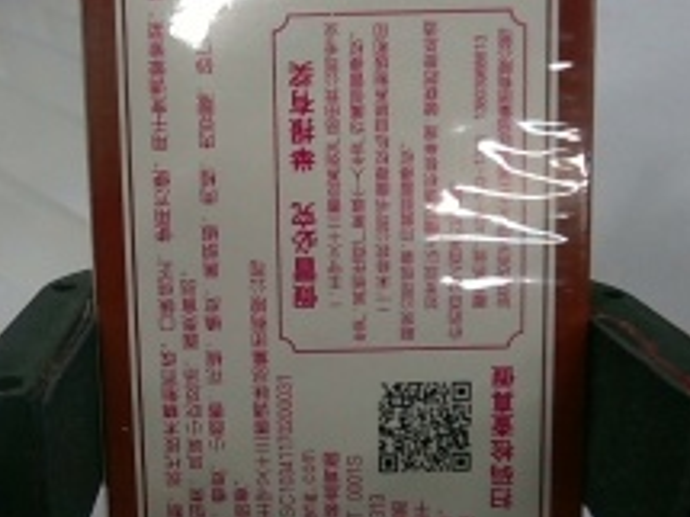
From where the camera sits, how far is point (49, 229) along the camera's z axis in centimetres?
18.1

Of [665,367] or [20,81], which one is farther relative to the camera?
[20,81]

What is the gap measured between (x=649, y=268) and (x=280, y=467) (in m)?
0.22

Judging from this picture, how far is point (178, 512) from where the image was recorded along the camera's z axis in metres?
0.07

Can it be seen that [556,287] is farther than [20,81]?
No

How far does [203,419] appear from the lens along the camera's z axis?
0.245 feet

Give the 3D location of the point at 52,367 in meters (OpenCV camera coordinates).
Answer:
(-0.028, 0.011, 0.065)

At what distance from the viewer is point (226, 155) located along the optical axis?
7.3 cm

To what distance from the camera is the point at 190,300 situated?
2.90 inches

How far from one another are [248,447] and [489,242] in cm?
3.4

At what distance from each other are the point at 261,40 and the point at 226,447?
0.144 ft

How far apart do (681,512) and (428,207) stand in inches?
1.48

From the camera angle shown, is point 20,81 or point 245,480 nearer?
point 245,480

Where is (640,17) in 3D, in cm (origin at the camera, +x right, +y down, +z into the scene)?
(16.2, -13.4, 41.3)

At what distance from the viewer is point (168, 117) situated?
7.3 centimetres

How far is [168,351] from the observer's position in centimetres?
7.4

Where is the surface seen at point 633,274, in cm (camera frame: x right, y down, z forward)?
(10.1, 0.6, 25.9)

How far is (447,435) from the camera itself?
0.08 m

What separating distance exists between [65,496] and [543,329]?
0.173 feet

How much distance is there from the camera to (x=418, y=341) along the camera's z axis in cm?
7.7
